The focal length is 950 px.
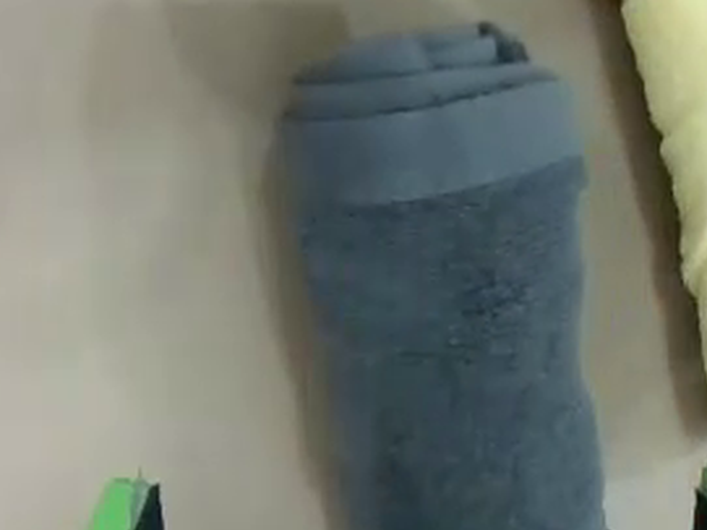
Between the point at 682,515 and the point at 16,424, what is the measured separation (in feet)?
0.879

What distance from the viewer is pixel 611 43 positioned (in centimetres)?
32.4

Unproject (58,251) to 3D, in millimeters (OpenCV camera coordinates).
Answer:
(-80, -3, 250)

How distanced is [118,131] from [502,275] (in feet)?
0.363

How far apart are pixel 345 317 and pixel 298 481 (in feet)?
0.241

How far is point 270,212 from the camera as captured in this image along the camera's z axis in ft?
0.907

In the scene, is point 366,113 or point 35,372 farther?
point 35,372

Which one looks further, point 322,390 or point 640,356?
point 640,356

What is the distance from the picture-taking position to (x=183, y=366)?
0.270 m

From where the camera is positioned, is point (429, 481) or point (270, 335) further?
point (270, 335)

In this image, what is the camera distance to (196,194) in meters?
0.265

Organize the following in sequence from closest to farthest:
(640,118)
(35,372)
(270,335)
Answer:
(35,372), (270,335), (640,118)

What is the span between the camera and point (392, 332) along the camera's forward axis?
236 mm

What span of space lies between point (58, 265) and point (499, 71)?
0.128 meters

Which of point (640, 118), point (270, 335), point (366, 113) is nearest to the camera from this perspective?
point (366, 113)

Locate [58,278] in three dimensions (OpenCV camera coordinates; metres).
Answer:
(-0.081, 0.004, 0.251)

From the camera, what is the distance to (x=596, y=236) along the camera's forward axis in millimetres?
332

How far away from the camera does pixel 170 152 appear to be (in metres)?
0.261

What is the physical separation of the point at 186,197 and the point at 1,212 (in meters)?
0.052

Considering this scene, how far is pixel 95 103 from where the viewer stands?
24.9 cm

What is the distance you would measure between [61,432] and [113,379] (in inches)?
0.84

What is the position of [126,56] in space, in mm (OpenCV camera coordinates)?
(-63, -57, 251)

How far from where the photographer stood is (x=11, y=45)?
0.236m
